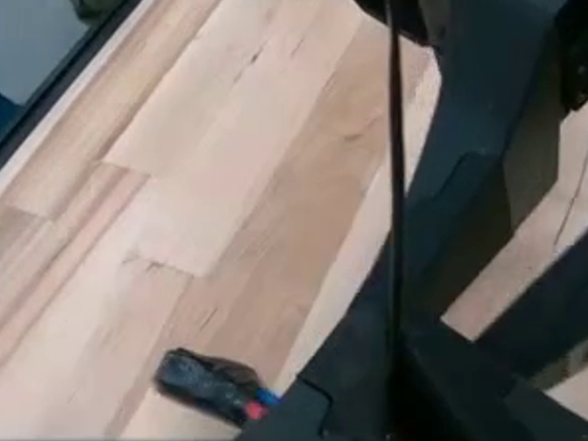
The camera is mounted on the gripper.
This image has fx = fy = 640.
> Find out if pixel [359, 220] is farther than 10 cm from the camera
Yes
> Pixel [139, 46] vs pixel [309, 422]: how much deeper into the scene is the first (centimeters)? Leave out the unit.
29.3
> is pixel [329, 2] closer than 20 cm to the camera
No
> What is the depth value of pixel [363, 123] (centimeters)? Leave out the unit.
28.4
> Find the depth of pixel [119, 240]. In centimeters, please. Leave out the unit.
28.2
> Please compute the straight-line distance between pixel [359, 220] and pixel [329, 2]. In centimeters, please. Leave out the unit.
14.0
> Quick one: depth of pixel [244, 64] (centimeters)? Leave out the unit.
32.6
